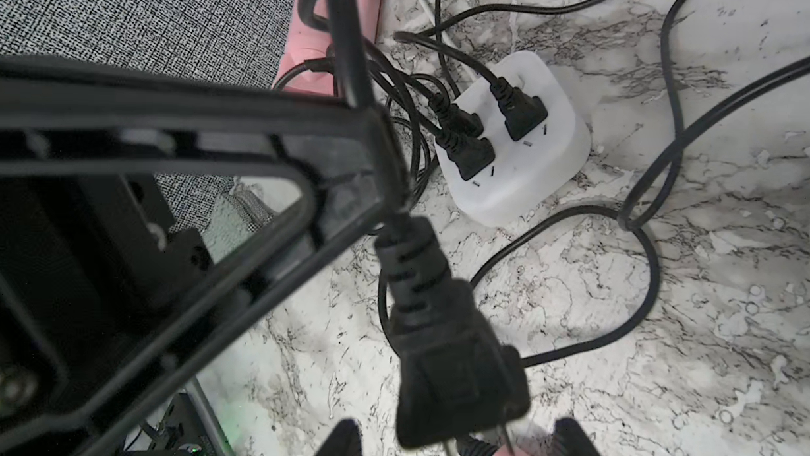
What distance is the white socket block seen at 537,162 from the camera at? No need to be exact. 11 inches
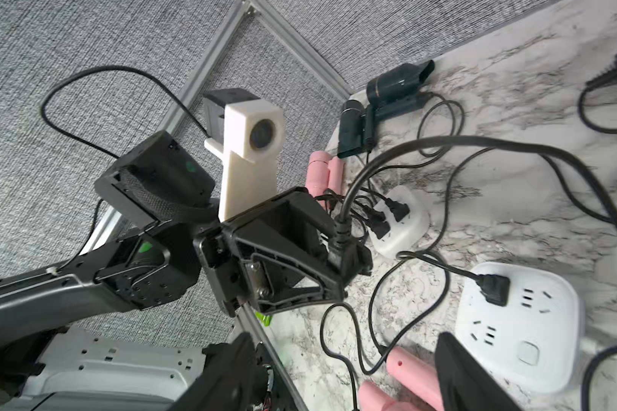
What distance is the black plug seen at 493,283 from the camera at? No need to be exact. 10 inches
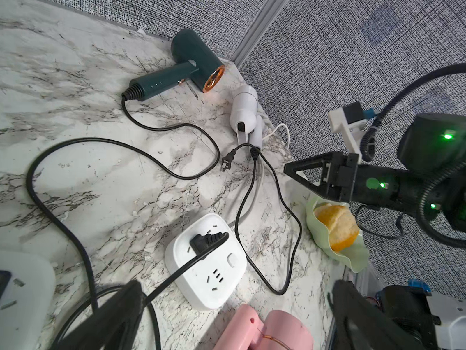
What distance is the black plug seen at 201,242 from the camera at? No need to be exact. 9 inches
